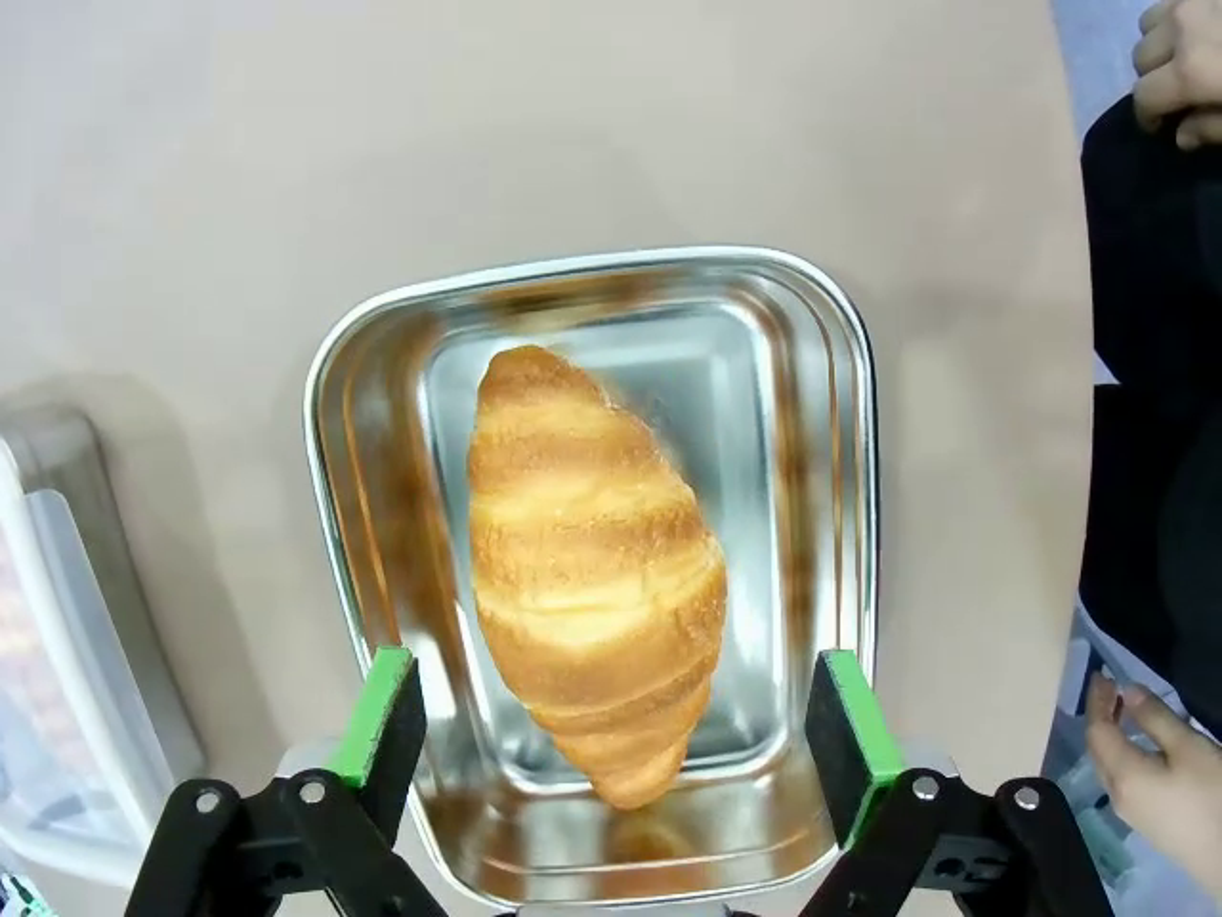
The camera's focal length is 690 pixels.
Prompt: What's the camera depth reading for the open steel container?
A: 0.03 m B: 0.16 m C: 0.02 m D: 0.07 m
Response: B

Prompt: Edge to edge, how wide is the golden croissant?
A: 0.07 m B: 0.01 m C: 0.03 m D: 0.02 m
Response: A

